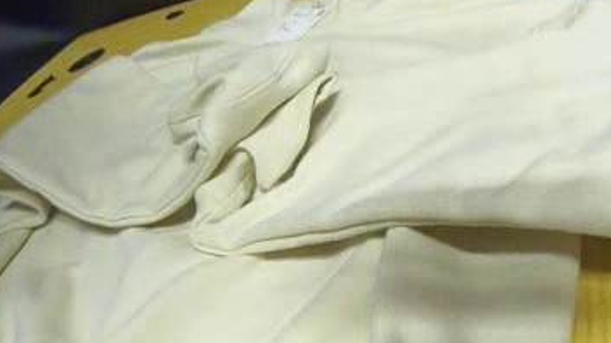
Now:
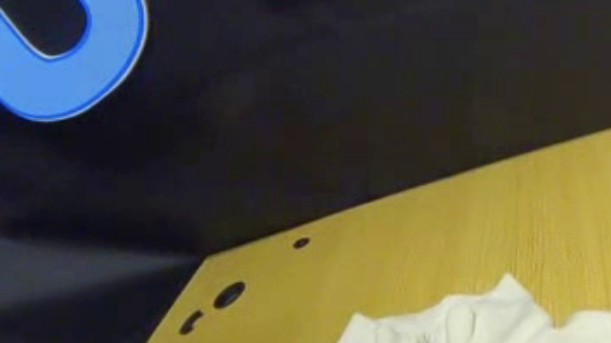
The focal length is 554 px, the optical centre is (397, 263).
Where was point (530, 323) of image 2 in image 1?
out of view
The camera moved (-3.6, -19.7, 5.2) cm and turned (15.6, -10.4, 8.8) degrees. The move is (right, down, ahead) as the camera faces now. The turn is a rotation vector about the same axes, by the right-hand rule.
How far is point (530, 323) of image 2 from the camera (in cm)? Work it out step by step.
Same point in image 1: out of view, so can't triangulate
Depth by eye ~ 40.4 cm
